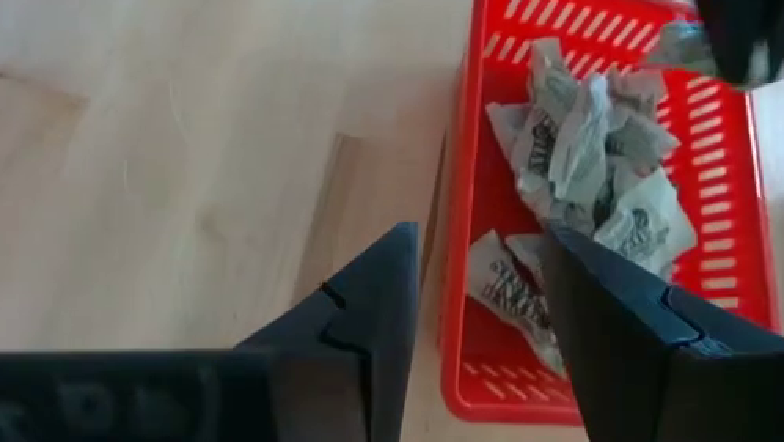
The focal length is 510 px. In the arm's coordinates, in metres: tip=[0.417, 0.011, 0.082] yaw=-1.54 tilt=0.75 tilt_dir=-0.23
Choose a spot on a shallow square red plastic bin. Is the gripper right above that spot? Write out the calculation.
Shallow square red plastic bin: at (538, 0)
Where the gripper would land: (451, 272)
Gap right in the picture ≈ 0.037 m
Gap up in the picture ≈ 0.106 m
Picture right, in the arm's axes = (cos(yaw), sin(yaw)) = (cos(-1.54), sin(-1.54)) = (0.031, -1.000)
Picture up, in the arm's axes = (-sin(yaw), cos(yaw)) = (1.000, 0.031)
Move = gap right × picture right + gap up × picture up = 0.037 × (0.031, -1.000) + 0.106 × (1.000, 0.031) = (0.107, -0.034) m
Target = tip + move = (0.417, 0.011) + (0.107, -0.034) = (0.524, -0.023) m
Length of the move = √(0.107² + (-0.034)²) = 0.112 m
Lined up (within 0.02 m)? 0.112 ≥ 0.02, so no
